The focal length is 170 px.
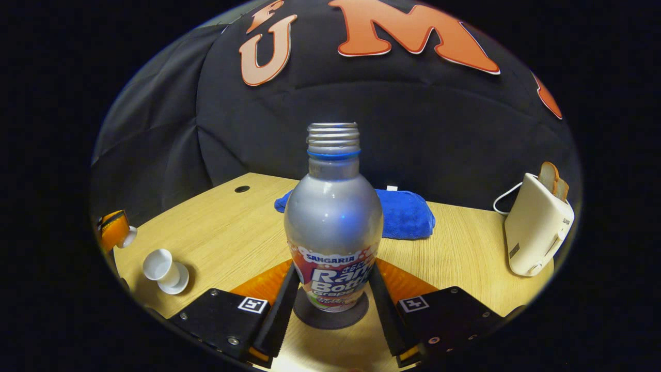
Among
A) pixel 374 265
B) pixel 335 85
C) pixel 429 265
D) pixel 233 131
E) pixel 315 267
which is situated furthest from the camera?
pixel 233 131

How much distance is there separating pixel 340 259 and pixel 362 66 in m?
0.340

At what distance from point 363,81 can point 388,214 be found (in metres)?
0.288

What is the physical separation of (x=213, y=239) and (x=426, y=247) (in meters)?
0.399

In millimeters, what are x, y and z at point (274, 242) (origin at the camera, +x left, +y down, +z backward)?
(100, 101, -259)

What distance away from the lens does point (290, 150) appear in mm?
444

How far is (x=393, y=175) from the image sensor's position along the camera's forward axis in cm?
34.6

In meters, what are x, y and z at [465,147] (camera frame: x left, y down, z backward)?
(-0.251, -0.092, -0.227)

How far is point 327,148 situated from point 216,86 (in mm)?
748

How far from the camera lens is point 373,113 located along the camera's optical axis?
0.281m

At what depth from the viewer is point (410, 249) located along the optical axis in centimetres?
22.8

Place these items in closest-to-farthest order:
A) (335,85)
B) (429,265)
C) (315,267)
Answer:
1. (315,267)
2. (429,265)
3. (335,85)

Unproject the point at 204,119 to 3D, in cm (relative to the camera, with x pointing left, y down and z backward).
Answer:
(59.3, -37.4, -52.0)

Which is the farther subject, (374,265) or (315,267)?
(374,265)

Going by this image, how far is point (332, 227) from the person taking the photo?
0.073 m

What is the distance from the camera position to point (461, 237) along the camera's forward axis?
0.225m

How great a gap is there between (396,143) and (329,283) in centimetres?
30.0

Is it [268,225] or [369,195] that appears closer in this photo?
[369,195]

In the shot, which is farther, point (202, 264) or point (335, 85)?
point (335, 85)

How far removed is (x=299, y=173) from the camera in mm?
488

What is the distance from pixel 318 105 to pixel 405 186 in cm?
28.2

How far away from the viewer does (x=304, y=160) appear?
0.445m

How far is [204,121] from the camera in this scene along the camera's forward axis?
52.3 cm
